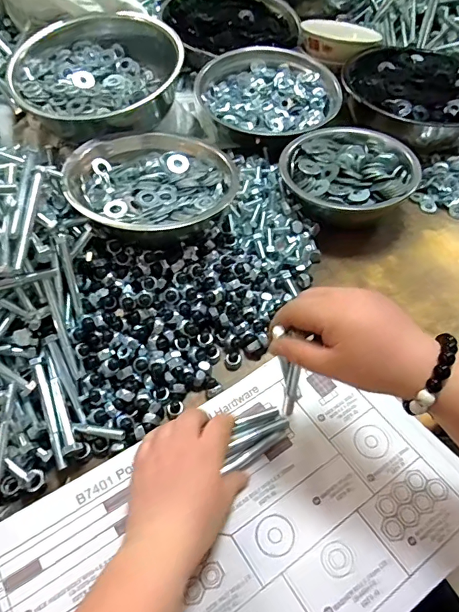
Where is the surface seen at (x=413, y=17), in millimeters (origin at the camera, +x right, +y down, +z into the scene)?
(364, -572, 873)

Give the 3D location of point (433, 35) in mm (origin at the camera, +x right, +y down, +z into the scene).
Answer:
(388, -515, 837)

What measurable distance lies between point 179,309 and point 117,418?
0.408 feet

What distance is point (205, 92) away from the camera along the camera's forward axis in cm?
71.1

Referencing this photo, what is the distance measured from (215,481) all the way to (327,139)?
0.485m

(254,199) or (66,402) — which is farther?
(254,199)

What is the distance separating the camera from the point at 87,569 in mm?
341

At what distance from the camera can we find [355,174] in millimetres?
561

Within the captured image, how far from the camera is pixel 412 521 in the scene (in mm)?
363

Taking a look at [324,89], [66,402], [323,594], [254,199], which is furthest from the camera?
[324,89]

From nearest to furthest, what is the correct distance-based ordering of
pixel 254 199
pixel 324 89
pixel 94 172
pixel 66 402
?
pixel 66 402 → pixel 94 172 → pixel 254 199 → pixel 324 89

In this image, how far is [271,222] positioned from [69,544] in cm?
40.0

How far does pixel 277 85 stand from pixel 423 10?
0.395 metres

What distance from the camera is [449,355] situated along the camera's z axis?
27.2 centimetres

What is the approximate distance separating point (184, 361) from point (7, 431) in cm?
16.9

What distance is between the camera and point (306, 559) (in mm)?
346

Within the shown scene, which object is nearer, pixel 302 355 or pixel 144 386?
pixel 302 355

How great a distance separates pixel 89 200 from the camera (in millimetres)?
450

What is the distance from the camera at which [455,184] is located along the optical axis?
0.637 metres

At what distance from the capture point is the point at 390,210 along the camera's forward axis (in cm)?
61.8

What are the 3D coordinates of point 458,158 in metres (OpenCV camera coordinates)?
(0.347, -0.224, 0.666)

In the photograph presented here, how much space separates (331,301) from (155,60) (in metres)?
0.530
